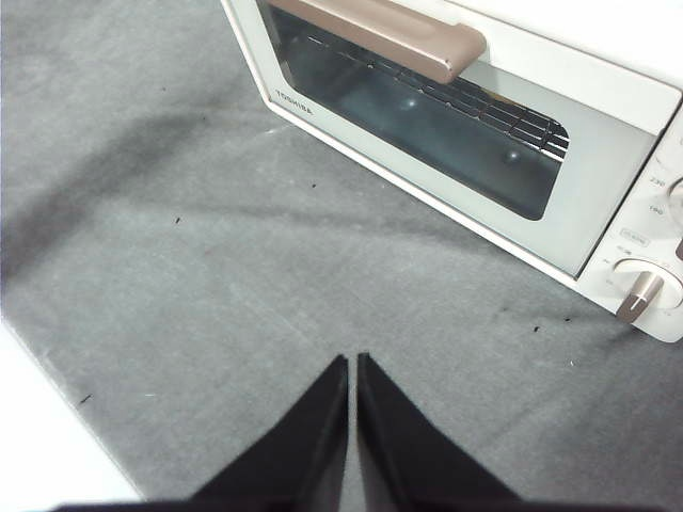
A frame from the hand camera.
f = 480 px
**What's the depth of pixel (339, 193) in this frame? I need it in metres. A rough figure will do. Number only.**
0.42

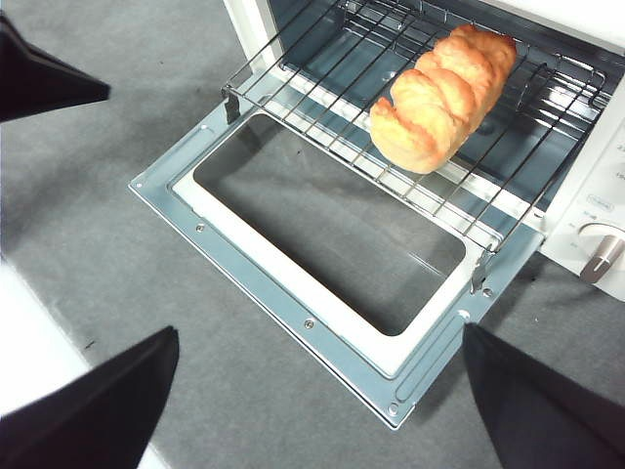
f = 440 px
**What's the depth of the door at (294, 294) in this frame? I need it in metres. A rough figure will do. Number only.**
0.33

